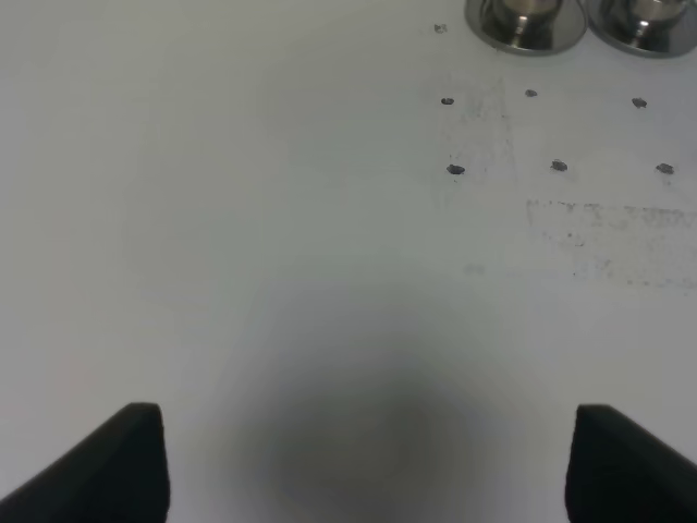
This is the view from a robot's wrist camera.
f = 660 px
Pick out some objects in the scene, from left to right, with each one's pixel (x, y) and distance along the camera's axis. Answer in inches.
- round metal cup: [535, 27], 19.5 in
- round metal cup: [650, 28], 19.6 in

